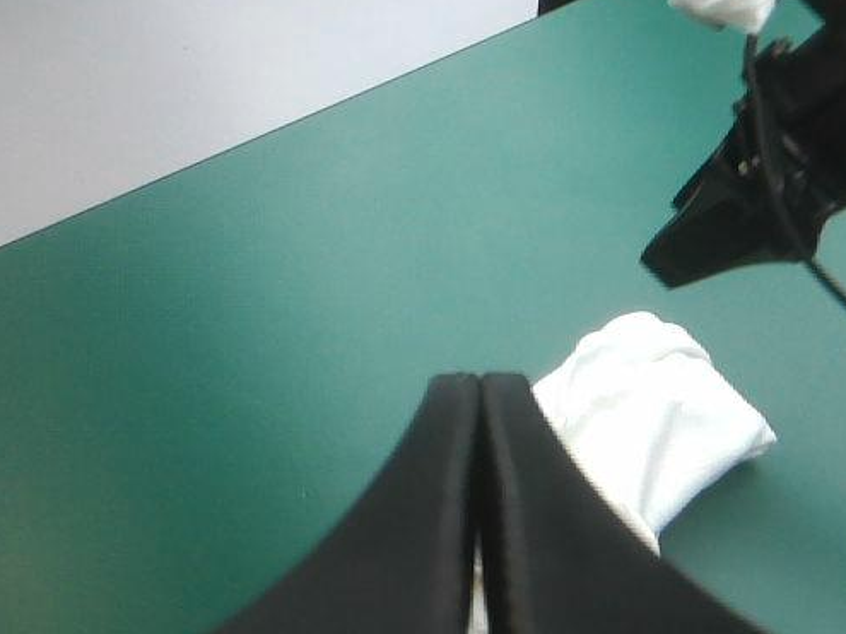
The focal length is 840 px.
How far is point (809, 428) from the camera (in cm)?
51.8
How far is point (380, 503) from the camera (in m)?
0.083
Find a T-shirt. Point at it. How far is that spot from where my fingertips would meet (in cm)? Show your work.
Where the fingertips would meet: pixel (488, 432), depth ≈ 12.0 cm
T-shirt: pixel (655, 417), depth ≈ 50.9 cm
Forward = object depth - fingertip depth = 50.9 - 12.0 = 38.9 cm
Right of the fingertips ≈ 10.6 cm
Down from the fingertips ≈ 9.3 cm
Straight-line distance = √(forward² + right² + down²) = √(38.9² + 10.6² + 9.3²) = 41.4 cm
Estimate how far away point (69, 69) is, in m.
1.798
